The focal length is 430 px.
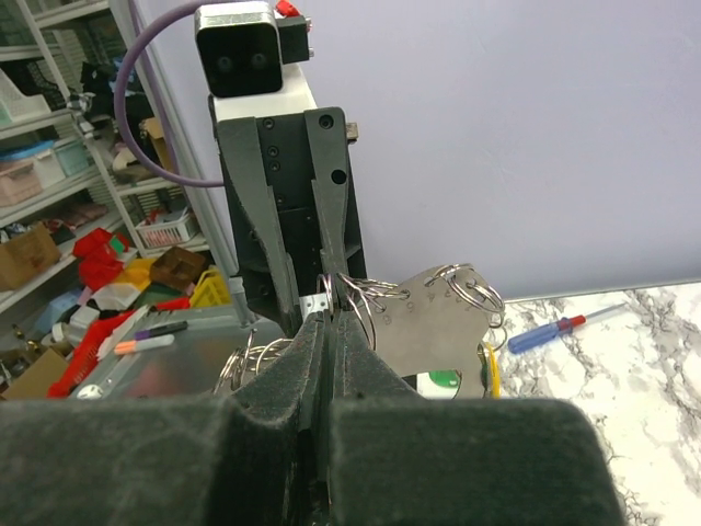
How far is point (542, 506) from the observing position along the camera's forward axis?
28mm

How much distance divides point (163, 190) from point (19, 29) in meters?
1.00

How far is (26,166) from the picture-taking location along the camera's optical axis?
6.936 ft

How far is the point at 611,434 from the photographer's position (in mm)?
471

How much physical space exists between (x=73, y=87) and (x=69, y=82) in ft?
0.10

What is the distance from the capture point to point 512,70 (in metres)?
0.60

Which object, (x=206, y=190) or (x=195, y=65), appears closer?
(x=195, y=65)

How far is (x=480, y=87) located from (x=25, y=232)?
232.8cm

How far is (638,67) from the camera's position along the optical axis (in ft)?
1.90

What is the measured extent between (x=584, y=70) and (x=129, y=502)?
71.4 centimetres

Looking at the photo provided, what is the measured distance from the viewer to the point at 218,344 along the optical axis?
80.5cm

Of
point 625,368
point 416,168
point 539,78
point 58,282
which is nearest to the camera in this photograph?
point 625,368

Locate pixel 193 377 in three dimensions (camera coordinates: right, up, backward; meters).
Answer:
(-0.275, -0.191, -0.733)

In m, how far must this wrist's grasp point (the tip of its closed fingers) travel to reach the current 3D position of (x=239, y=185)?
0.10

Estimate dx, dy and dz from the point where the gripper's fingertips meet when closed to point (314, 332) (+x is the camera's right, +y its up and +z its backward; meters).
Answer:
(-0.005, 0.001, 0.030)

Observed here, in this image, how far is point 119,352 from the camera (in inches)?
33.28

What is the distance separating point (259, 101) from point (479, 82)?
47.0 centimetres

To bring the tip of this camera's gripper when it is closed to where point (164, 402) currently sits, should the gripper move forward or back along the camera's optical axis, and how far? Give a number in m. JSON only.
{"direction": "back", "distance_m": 0.116}

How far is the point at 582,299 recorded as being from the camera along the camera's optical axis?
68.4cm

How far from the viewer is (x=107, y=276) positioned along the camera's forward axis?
7.518 feet

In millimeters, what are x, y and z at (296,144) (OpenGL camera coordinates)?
(-31, 66, -232)

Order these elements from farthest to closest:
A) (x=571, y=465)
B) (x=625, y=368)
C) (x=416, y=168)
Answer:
(x=416, y=168) > (x=625, y=368) > (x=571, y=465)

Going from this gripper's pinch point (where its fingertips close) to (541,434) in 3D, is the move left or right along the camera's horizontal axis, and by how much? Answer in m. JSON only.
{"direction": "right", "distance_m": 0.019}

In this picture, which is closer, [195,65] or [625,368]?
[625,368]

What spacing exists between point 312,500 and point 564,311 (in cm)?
69.0

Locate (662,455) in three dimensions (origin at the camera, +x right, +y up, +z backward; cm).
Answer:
(31.9, -19.6, -43.9)

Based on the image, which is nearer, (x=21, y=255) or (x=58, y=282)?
(x=21, y=255)
